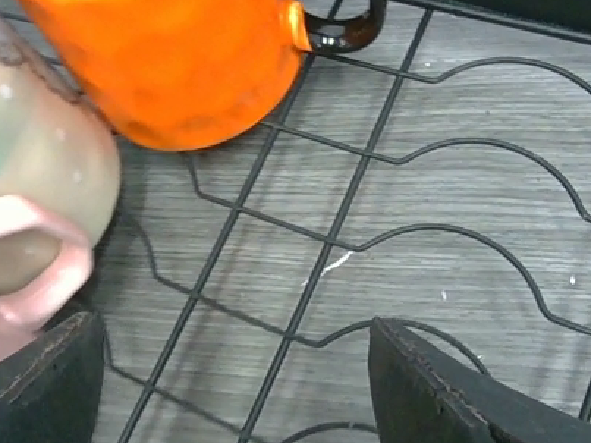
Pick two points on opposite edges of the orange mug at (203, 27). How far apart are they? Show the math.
Actual size ≈ 11.0 cm
Edge pixels: (38, 27), (379, 27)
Apparent size = 379 - 38 = 341 px
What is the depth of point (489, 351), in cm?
21.5
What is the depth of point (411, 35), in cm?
24.6
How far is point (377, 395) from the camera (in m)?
0.144
